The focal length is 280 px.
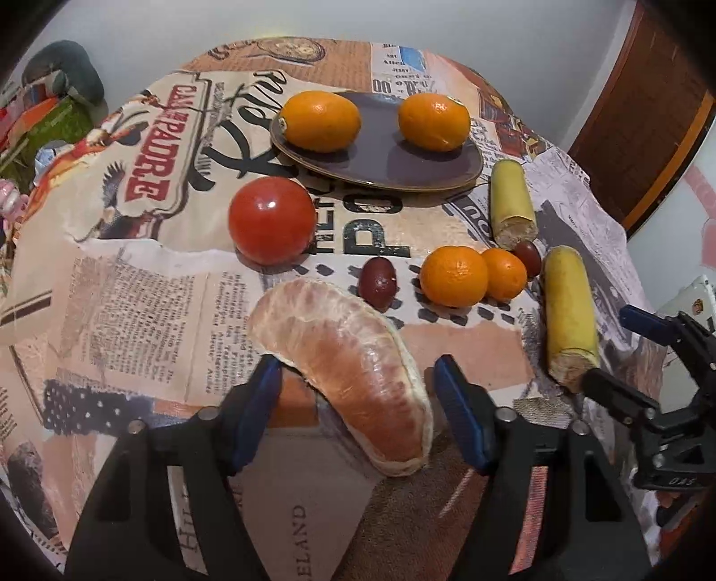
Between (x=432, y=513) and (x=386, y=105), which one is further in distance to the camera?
(x=386, y=105)

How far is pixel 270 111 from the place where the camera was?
0.240 metres

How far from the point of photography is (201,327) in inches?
4.81

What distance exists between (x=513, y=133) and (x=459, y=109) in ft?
0.577

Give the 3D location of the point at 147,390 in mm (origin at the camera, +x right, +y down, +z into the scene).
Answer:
(-99, 48, 94)

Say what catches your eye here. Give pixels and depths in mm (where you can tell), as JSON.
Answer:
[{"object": "peeled citrus segment", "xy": [354, 367], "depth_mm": 108}, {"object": "wooden door", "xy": [649, 112]}]

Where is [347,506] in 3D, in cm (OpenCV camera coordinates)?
(-0.5, 8.7, 8.4)

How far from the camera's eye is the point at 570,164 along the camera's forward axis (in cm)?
30.6

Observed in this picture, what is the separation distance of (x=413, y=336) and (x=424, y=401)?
39 mm

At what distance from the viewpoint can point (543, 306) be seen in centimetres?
15.9

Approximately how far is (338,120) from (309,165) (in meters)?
0.044

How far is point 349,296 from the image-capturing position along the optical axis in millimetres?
119

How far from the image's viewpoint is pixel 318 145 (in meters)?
0.182

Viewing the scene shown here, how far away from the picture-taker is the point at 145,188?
155mm

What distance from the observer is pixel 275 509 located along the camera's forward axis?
0.262 ft

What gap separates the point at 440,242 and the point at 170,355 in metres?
0.171

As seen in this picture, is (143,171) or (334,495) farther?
(143,171)

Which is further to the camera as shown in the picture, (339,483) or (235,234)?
(235,234)
